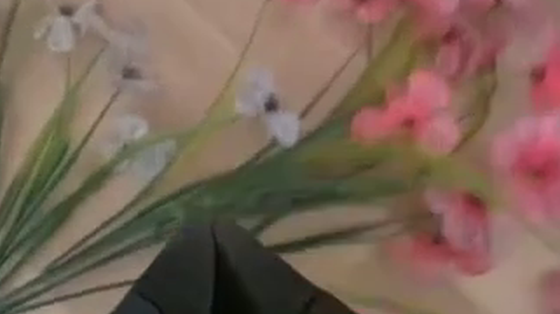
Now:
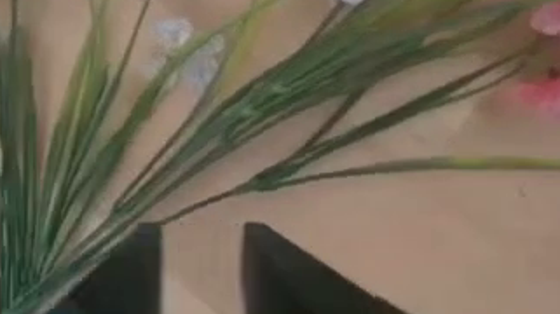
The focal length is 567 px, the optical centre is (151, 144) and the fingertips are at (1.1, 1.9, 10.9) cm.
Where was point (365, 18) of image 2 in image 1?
[293, 158]
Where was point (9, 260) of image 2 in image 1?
out of view
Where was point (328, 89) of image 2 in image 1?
[251, 210]
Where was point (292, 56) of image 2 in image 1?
[227, 174]
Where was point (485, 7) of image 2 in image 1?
[390, 175]
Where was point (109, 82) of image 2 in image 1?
[68, 153]
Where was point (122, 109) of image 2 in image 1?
[75, 179]
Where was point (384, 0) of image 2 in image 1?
[309, 149]
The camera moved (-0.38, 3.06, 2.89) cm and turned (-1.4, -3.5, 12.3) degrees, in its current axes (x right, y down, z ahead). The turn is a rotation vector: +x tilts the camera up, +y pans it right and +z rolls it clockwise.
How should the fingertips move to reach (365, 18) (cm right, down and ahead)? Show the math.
In image 1: (293, 158)
Lens distortion: small
With the camera's turn undone = (293, 158) rotated by (1.4, 3.5, -12.3) degrees = (328, 110)
Parallax in y = 110 - 18 = 92 px
Pixels from centre = 110 - 144 = -34 px
Depth = (focal length * move down - pixels from centre * move ahead) / parallax = (567 * 3.06 - (-34) * 2.89) / 92 = (1735.02 - (-98.26)) / 92 = 1833.28 / 92 = 19.9 cm
Right of the camera = (x - centre x) * depth / focal length = (365 - 151) * 19.9 / 567 = 7.5 cm
Down from the camera = (y - centre y) * depth / focal length = (18 - 144) * 19.9 / 567 = -4.4 cm
Offset = (right, down, depth) - fingertips = (7.5, -4.4, 19.9) - (1.1, 1.9, 10.9) = (6.4, -6.3, 9.0) cm
Is that point where the fingertips would close? no
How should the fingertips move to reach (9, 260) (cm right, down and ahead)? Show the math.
In image 1: out of view, so can't triangulate
Estimated depth ≈ 24.8 cm
Right of the camera = (x - centre x) * depth / focal length = (9 - 151) * 24.8 / 567 = -6.2 cm
Down from the camera = (y - centre y) * depth / focal length = (260 - 144) * 24.8 / 567 = 5.1 cm
Offset = (right, down, depth) - fingertips = (-6.2, 5.1, 24.8) - (1.1, 1.9, 10.9) = (-7.3, 3.2, 13.9) cm
Is that point where the fingertips would close? no
